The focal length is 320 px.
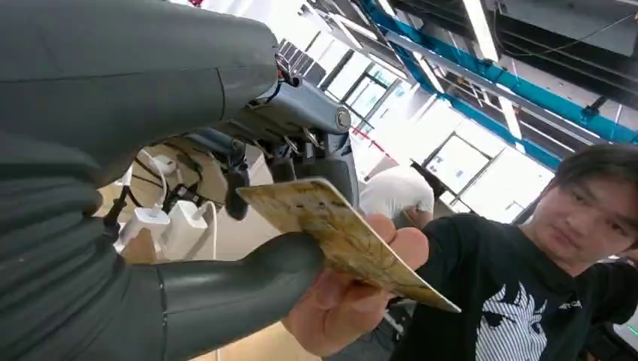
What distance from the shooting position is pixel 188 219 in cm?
41.7

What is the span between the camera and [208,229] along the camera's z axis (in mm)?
438

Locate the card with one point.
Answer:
[338,234]

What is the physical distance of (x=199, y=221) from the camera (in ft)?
1.428
